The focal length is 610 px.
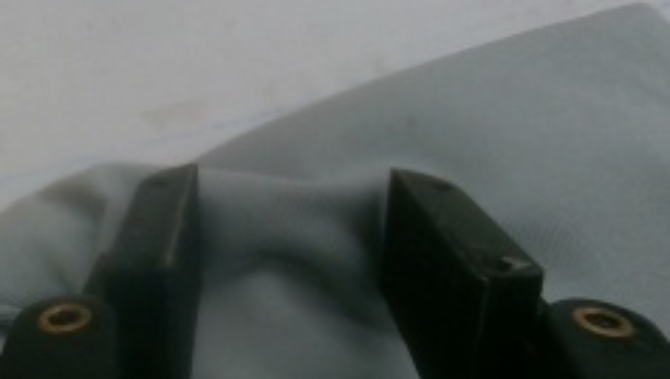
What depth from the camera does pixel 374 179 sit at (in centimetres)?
12.6

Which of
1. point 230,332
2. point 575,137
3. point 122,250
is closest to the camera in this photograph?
point 122,250

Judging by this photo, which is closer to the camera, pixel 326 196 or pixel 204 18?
pixel 326 196

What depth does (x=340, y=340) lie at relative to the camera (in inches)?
4.36

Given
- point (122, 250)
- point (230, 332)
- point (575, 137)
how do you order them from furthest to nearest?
point (575, 137), point (230, 332), point (122, 250)

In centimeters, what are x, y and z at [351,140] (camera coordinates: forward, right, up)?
(14.3, 0.3, 1.1)

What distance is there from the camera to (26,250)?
109 mm

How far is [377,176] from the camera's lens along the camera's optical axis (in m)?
0.129

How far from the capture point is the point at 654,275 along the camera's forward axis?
0.138 metres

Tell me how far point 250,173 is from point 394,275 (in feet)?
0.137

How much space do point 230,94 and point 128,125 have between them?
0.027m

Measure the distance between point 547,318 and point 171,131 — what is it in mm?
101

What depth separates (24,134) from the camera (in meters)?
0.137

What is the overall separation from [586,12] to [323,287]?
13.1 cm

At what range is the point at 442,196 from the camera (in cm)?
9.8

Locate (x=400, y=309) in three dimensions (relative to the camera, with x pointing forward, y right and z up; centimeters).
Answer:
(10.1, 1.0, -1.9)

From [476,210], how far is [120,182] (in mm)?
74

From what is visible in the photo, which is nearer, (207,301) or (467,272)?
(467,272)

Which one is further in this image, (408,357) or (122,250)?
(408,357)

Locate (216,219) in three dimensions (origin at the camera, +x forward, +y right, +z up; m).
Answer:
(0.119, -0.023, -0.006)

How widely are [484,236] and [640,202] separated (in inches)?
3.25

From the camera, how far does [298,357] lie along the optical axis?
107 millimetres

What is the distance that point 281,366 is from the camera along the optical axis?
0.346 feet
